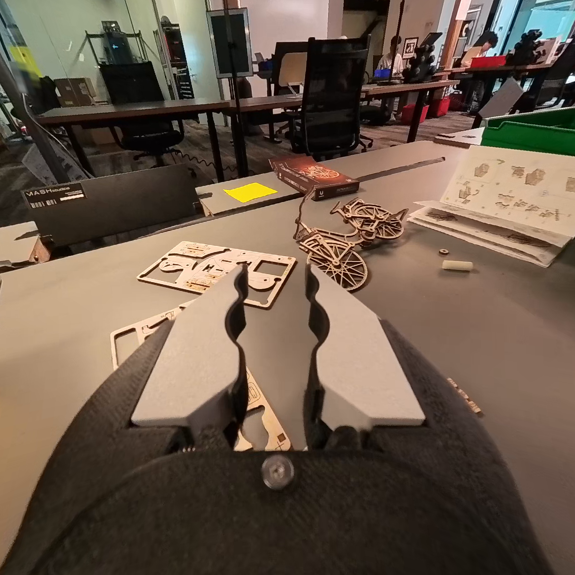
Query: Am I right that the small white cylinder at [457, 265] is closer to the camera than the open instruction booklet at [508, 205], or not? (Y/N)
Result: Y
Query: Based on this photo, what's the distance between the small white cylinder at [457, 265] and the green bin at [538, 130], in millimetres?
Result: 251
Query: Compute the norm of the vector from the surface at [225, 379] to the dark model box at [313, 181]. In millimetres, please.
Result: 471
